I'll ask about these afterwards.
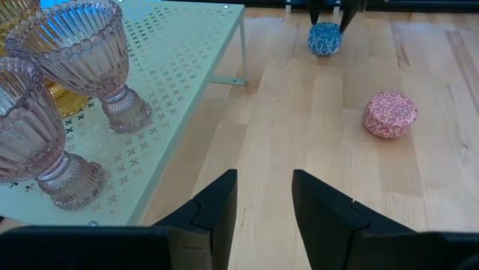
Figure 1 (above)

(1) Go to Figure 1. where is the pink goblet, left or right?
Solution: Left.
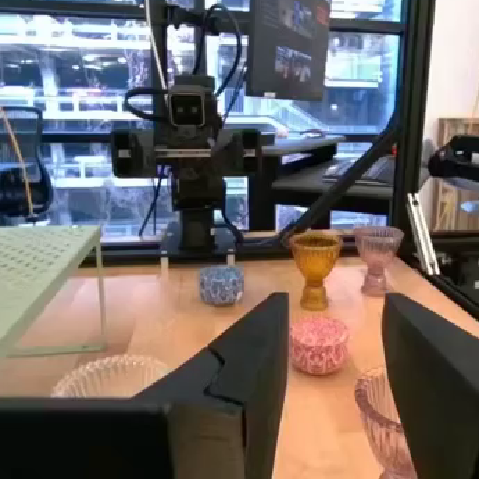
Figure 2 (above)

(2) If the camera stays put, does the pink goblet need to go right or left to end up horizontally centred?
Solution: Left.
